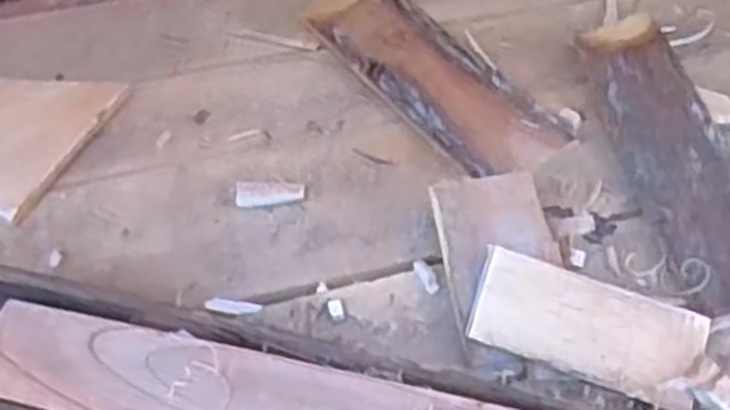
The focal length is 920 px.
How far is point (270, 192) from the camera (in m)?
0.649
